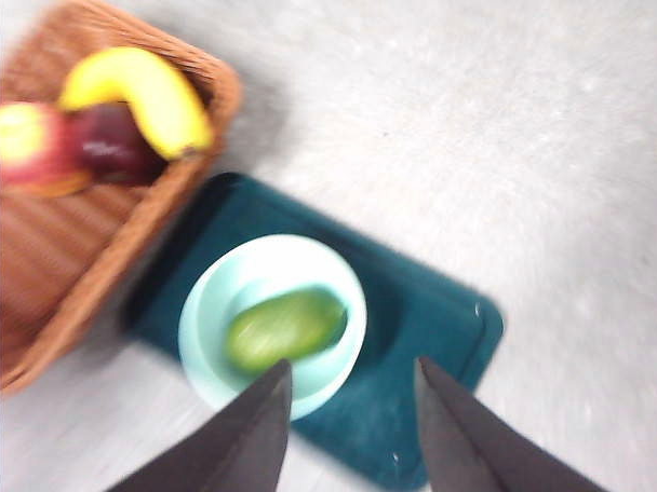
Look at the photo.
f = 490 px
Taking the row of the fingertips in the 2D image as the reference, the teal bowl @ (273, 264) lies above it.
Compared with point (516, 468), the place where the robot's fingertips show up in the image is higher.
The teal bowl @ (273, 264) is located 0.23 m from the end effector's fingertips.
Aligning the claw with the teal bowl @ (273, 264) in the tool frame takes 0.06 m left and 0.06 m down.
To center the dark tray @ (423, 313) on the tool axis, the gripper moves 0.05 m right and 0.10 m down.
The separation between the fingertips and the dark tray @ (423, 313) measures 0.25 m.
